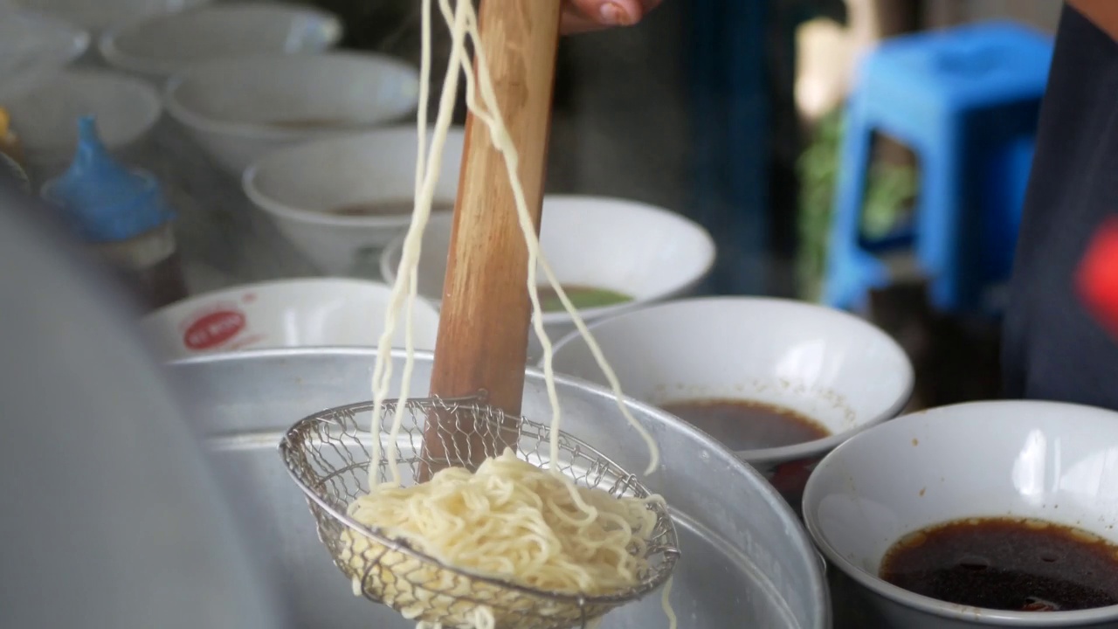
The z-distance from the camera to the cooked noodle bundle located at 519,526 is 26.8 inches.
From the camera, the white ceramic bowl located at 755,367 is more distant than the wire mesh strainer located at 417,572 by 9.8 inches.
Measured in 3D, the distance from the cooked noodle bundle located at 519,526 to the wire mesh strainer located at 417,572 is 2.0 inches.
